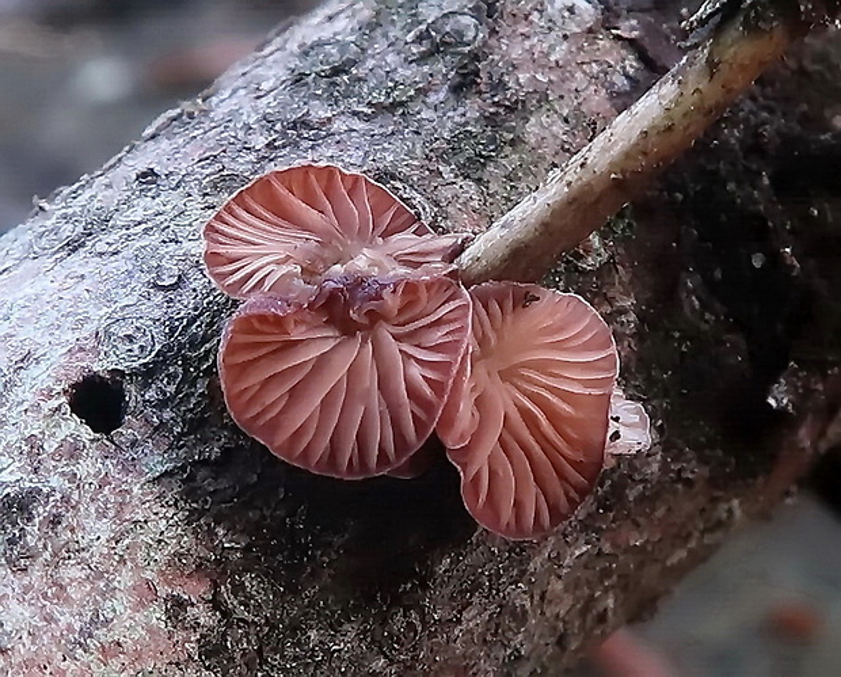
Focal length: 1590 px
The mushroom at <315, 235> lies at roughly 6.8cm from the camera.
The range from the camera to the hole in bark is 6.8cm.
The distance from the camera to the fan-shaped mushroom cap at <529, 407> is 6.6cm.
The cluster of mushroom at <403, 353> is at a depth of 6.4cm.
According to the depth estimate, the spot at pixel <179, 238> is 7.1cm from the camera.
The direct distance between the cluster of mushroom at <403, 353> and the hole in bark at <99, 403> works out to 1.4cm.
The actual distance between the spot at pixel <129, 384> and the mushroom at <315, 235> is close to 1.0cm.
